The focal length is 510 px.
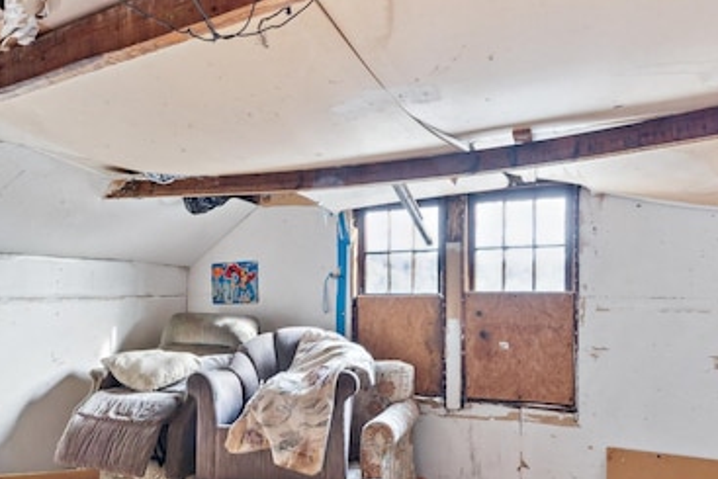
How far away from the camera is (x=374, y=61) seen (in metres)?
1.39

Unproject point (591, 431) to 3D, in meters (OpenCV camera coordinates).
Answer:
(1.37, 1.14, 2.92)

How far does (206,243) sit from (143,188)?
1318mm

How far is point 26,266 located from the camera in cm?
312

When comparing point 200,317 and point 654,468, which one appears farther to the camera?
point 200,317

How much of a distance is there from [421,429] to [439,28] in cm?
271

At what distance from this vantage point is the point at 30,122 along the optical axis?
1.89 meters

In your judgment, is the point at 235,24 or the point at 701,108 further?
the point at 701,108

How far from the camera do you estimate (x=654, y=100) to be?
1.61m

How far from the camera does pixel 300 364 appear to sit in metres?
3.05

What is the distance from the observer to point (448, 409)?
324 cm

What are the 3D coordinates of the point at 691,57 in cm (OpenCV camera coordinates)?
(81, -43, 135)

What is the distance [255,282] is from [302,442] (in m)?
1.78

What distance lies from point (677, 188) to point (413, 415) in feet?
6.04

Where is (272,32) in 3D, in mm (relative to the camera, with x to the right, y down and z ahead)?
(-208, -483, 1288)

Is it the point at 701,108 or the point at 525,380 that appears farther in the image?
the point at 525,380

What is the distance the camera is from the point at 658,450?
278cm

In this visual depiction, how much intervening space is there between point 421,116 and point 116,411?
7.79 feet

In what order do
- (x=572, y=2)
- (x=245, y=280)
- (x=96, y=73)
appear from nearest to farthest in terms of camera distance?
(x=572, y=2) < (x=96, y=73) < (x=245, y=280)

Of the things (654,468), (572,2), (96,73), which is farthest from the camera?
(654,468)

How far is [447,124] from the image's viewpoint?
6.00 ft

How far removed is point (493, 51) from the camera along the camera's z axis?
1.32 m

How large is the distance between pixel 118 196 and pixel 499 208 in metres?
2.33
